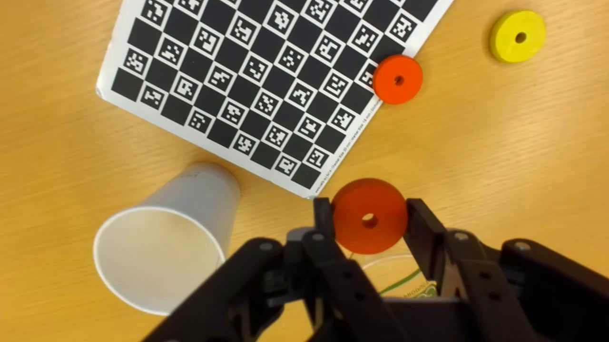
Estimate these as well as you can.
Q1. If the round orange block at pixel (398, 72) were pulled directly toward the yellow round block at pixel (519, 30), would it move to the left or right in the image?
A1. Right

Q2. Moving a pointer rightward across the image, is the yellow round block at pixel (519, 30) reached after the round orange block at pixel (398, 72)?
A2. Yes

